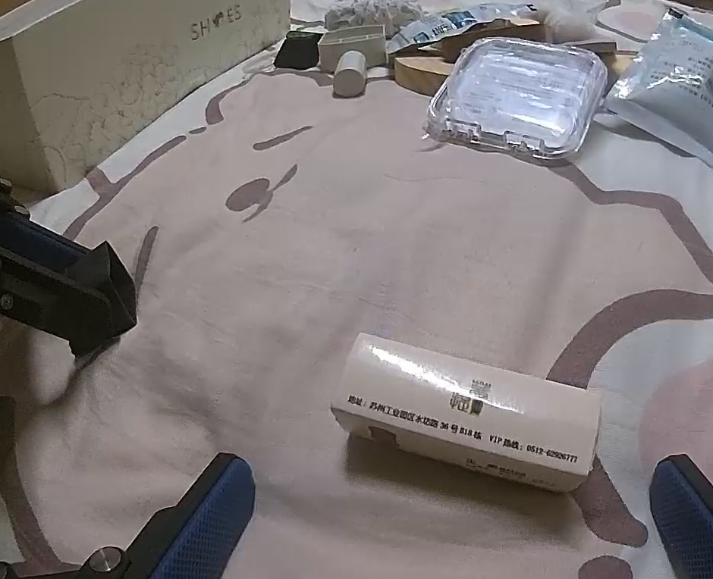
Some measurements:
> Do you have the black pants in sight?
Nope.
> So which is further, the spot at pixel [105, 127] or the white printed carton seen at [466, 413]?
spot at pixel [105, 127]
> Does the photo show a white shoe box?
Yep.
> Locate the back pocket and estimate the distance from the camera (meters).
No back pocket in this image.
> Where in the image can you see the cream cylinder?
[348, 72]
